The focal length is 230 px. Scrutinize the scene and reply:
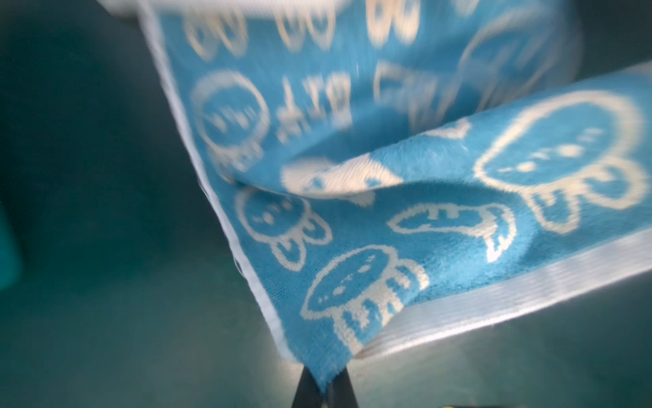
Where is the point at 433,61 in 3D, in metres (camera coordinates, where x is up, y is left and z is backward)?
(0.094, -0.074, -0.153)

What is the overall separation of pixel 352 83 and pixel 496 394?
0.871 feet

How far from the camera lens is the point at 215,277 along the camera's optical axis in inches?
6.79

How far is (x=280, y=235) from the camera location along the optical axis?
13.2 cm

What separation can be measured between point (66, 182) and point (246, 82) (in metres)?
0.14

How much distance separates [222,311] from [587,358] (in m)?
0.32

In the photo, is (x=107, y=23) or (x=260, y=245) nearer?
(x=260, y=245)

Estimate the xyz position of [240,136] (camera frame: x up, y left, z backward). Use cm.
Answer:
(4.6, 5.4, -14.8)

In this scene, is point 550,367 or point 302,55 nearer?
point 302,55

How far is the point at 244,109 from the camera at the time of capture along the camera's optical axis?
0.483ft

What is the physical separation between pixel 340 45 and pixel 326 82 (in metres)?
0.02

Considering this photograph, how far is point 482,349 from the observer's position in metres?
0.19

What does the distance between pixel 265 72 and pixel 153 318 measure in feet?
0.61

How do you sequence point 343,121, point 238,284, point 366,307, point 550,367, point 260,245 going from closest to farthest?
point 366,307 → point 260,245 → point 343,121 → point 238,284 → point 550,367

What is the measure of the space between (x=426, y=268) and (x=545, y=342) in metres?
0.20

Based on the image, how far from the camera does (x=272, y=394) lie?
0.604 feet

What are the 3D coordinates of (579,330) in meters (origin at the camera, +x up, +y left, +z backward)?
(-0.095, -0.221, -0.196)

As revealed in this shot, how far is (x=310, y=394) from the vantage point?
6.6 centimetres

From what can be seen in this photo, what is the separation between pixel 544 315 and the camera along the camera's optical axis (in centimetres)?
19.2

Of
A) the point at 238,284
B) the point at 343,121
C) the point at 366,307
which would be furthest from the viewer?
the point at 238,284

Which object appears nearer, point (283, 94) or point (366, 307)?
point (366, 307)

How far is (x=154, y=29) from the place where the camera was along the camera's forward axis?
5.55 inches

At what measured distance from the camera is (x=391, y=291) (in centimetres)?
9.0
